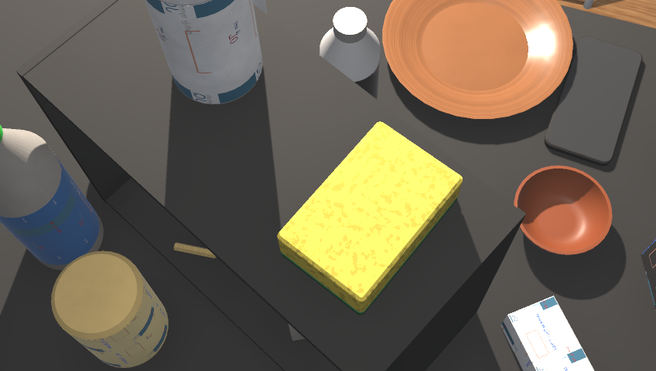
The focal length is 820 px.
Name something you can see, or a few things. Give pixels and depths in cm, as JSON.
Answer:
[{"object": "phone", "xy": [593, 100], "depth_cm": 83.8}, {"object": "bowl", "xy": [563, 210], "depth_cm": 79.3}, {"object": "plate", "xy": [478, 53], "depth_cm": 87.0}]

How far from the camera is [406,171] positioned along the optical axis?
525 mm

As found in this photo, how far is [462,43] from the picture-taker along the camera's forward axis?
34.50 inches

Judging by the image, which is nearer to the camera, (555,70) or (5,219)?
(5,219)

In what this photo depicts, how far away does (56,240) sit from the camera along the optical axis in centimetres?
72.3

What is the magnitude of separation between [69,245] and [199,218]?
0.244 metres

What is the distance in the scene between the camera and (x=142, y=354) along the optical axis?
2.365ft

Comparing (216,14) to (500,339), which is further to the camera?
(500,339)

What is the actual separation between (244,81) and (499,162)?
1.122ft

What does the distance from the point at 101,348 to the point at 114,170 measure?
0.605 ft

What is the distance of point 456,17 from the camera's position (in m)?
0.891

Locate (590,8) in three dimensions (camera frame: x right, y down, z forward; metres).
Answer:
(0.632, -0.425, 1.982)

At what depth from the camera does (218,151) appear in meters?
0.571

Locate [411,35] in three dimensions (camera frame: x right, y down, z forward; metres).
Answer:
(0.089, -0.159, 0.876)

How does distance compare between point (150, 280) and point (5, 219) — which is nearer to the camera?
point (5, 219)

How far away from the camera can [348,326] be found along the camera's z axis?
517 millimetres

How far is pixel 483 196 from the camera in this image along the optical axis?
1.812 ft

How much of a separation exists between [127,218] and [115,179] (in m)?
0.039
